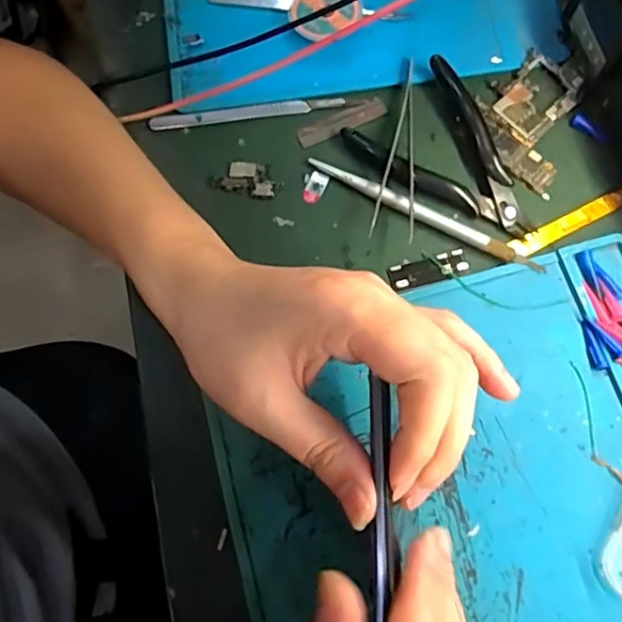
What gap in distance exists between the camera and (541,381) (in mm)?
309

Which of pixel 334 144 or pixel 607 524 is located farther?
pixel 334 144

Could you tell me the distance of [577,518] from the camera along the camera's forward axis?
0.290m

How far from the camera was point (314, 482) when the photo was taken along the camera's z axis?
298 mm

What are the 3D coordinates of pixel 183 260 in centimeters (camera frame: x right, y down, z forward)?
(-5.4, -2.1, 25.3)

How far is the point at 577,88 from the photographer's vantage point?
1.185 ft

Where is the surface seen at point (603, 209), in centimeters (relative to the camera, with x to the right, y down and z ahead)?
(16.9, -5.9, 34.1)

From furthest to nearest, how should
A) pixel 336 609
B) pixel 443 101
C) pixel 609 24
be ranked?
pixel 443 101
pixel 609 24
pixel 336 609

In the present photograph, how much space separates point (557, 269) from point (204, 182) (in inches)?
8.22

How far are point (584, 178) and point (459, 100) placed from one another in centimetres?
8.8

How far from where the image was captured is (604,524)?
0.287 metres

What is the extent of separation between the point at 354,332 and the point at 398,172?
0.169 m

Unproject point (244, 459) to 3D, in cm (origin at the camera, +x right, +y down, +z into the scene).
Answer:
(-3.3, 7.5, 29.9)

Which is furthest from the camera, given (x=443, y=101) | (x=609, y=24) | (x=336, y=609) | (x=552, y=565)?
(x=443, y=101)

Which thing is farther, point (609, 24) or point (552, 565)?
point (609, 24)

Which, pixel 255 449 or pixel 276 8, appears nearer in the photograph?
pixel 255 449

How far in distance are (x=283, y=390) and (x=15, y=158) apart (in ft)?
0.631

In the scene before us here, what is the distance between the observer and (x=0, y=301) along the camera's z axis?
134.7 centimetres

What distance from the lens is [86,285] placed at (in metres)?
1.385

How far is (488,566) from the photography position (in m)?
0.284

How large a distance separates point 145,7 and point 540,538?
0.396 m

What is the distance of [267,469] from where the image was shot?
0.298 m

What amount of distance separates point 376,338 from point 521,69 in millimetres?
254
